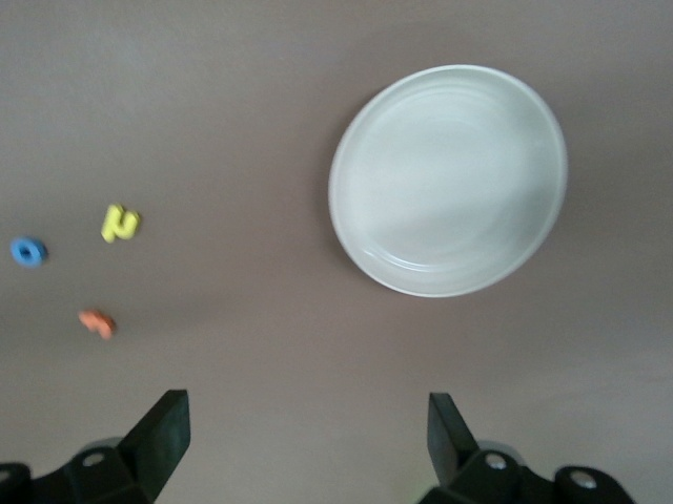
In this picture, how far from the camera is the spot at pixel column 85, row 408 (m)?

0.451 metres.

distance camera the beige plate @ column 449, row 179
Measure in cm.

35.8 centimetres.

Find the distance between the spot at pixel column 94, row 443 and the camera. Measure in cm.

47.2 centimetres.

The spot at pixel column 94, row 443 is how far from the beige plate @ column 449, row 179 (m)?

0.494 metres.

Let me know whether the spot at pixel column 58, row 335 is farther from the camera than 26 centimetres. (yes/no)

Yes.

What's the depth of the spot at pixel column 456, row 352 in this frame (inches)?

17.1 inches.

